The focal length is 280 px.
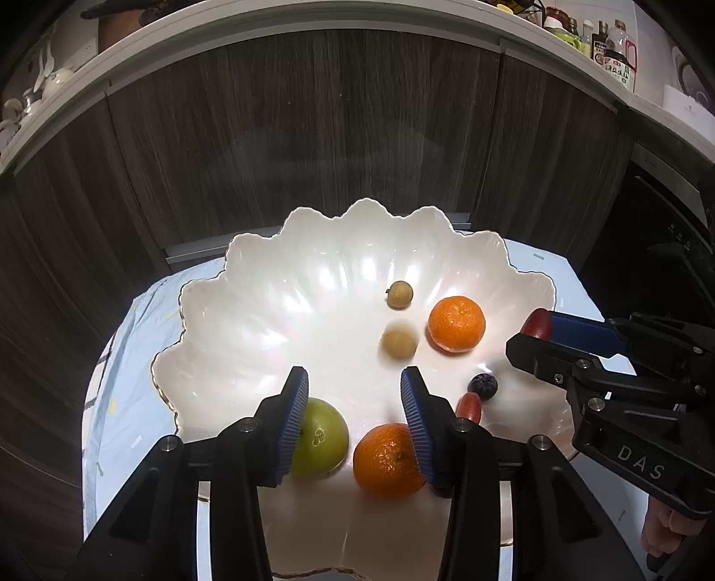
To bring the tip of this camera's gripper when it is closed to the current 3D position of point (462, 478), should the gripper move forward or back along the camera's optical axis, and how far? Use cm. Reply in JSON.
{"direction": "back", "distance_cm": 7.6}

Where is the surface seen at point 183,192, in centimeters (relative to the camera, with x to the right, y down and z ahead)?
(-26.8, -17.6, 34.8)

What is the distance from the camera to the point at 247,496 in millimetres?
48

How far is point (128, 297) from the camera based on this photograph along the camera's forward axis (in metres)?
0.470

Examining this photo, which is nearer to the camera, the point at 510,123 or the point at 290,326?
the point at 290,326

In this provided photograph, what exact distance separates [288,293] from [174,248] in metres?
0.343

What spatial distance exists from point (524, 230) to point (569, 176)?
170 mm

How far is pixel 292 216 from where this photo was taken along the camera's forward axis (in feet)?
0.768

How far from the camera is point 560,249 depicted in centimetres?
55.8

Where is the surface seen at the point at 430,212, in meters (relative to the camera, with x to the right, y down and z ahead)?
(0.071, -0.084, 0.239)

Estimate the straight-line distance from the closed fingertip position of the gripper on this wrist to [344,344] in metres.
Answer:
0.091

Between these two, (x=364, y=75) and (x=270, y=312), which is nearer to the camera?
(x=270, y=312)

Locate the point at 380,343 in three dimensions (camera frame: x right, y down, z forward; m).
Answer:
(0.022, 0.033, 0.221)

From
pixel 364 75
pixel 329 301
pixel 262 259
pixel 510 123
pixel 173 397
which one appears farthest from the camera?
pixel 510 123

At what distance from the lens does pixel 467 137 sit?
1.156 ft

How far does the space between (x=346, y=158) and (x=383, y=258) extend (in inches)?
8.27

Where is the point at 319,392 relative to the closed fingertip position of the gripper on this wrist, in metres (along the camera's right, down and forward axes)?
(-0.025, 0.030, 0.063)

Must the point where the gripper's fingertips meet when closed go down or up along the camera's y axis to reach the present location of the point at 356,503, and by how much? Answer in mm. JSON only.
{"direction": "down", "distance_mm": 89}

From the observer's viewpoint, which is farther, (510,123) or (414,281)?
(510,123)

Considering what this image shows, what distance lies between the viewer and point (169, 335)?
0.225m

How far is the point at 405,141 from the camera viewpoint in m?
0.354

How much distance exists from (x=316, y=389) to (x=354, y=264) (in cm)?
11.7

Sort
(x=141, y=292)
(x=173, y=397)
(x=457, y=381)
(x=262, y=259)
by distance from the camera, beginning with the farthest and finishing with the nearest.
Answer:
(x=141, y=292)
(x=262, y=259)
(x=457, y=381)
(x=173, y=397)

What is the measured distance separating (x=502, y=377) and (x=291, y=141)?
38.0 cm

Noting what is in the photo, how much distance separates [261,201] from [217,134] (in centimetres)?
13.2

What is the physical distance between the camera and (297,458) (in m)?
0.126

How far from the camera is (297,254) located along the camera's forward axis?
23.6 centimetres
